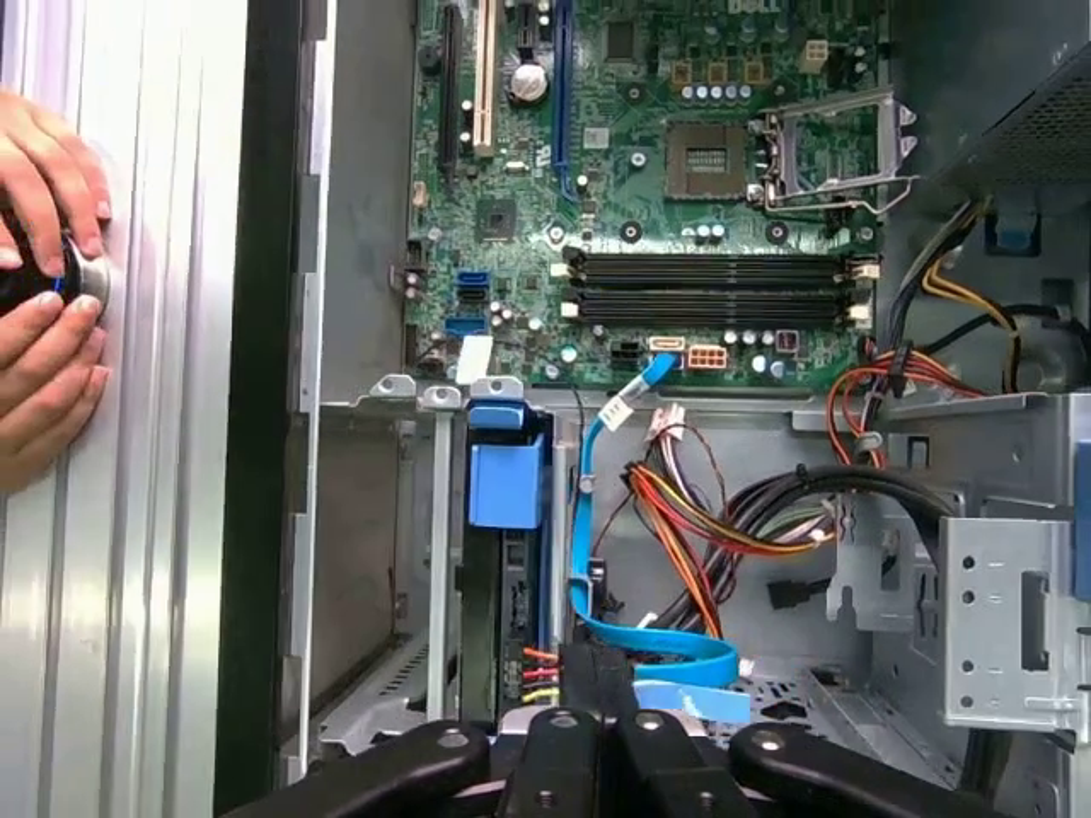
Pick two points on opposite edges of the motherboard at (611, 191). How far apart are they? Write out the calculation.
True size ≈ 24.4 cm
Edge pixels: (411, 189), (880, 196)
Apparent size = √((880 - 411)² + (196 - 189)²) = 469 px
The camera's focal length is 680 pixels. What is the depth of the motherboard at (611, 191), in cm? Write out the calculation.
Depth = focal length · true size / apparent size = 680 · 24.4 / 469 = 35.4 cm
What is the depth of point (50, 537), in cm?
40.4
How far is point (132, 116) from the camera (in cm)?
40.8
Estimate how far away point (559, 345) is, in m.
0.361
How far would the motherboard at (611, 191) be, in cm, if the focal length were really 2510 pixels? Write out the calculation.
Depth = focal length · true size / apparent size = 2510 · 24.4 / 469 = 130.6 cm
